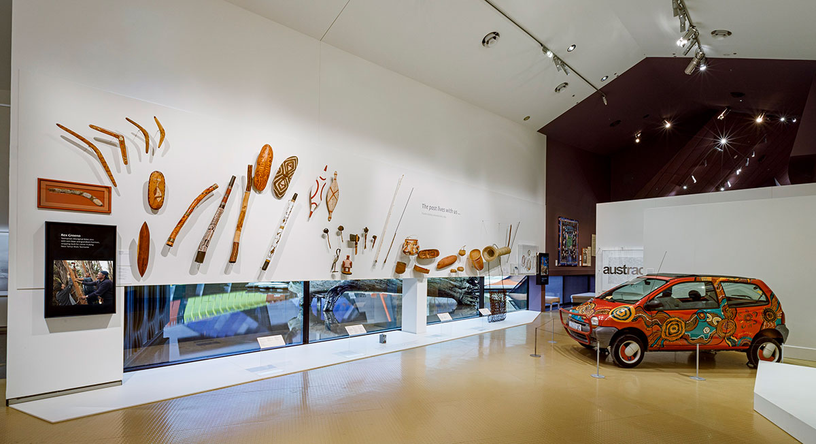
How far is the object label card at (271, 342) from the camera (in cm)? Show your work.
Edge pixels: (258, 343), (284, 339)
True size parallel to the image plane ≈ 30.2 cm
Apparent size = √((284 − 258)² + (343 − 339)²) = 26 px
Focal length ≈ 420 px
Distance = focal length × true size ÷ apparent size = 420 × 30.2 ÷ 26 = 487.8 cm
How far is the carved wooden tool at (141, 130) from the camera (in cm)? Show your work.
Edge pixels: (126, 117), (148, 153)
True size parallel to the image plane ≈ 44.3 cm
Apparent size = √((148 − 126)² + (153 − 117)²) = 42 px
Distance = focal length × true size ÷ apparent size = 420 × 44.3 ÷ 42 = 443.0 cm
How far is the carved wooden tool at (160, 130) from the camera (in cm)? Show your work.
Edge pixels: (156, 116), (160, 147)
True size parallel to the image plane ≈ 32.8 cm
Apparent size = √((160 − 156)² + (147 − 116)²) = 31 px
Distance = focal length × true size ÷ apparent size = 420 × 32.8 ÷ 31 = 444.4 cm
